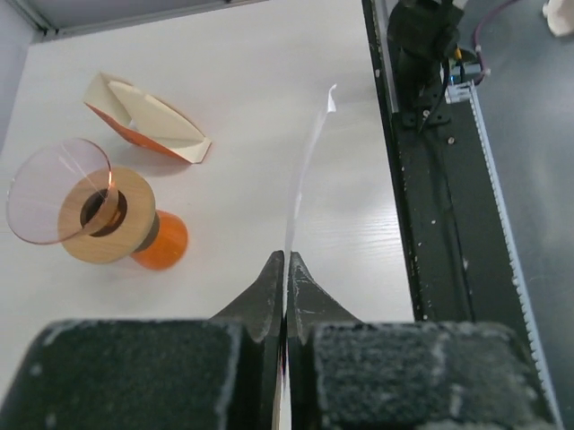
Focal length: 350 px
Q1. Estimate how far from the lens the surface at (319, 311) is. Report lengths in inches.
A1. About 3.4 in.

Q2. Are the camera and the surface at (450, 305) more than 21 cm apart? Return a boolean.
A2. True

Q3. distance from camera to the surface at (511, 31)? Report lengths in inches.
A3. About 22.1 in.

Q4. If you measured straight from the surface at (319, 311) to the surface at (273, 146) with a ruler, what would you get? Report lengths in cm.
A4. About 49.8 cm.

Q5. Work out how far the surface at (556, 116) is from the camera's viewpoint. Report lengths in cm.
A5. About 50.5 cm.

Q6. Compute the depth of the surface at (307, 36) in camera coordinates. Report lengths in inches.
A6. About 24.7 in.

